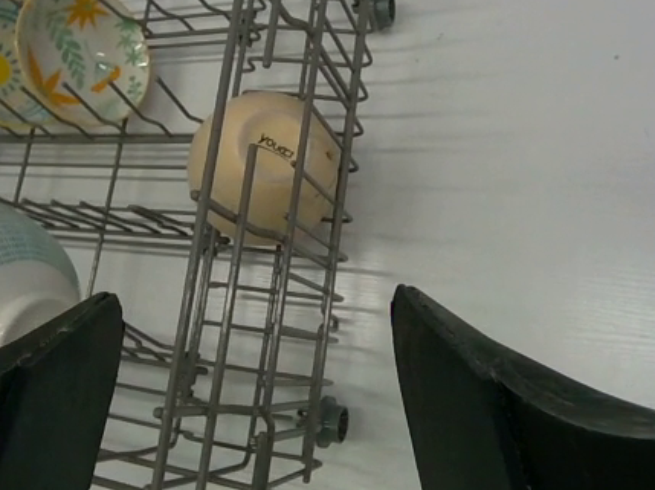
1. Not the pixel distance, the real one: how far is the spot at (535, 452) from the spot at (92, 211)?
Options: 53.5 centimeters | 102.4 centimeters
53.5 centimeters
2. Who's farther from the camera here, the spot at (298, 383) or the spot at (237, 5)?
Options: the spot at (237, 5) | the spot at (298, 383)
the spot at (298, 383)
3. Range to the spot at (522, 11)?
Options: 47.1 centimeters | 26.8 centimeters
47.1 centimeters
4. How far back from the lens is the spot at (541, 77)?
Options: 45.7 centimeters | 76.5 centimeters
45.7 centimeters
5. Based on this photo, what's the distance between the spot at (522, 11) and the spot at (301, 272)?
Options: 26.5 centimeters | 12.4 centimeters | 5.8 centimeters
26.5 centimeters
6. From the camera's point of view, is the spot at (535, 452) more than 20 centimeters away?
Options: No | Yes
No
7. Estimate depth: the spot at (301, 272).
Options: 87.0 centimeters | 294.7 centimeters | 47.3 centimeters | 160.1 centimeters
47.3 centimeters
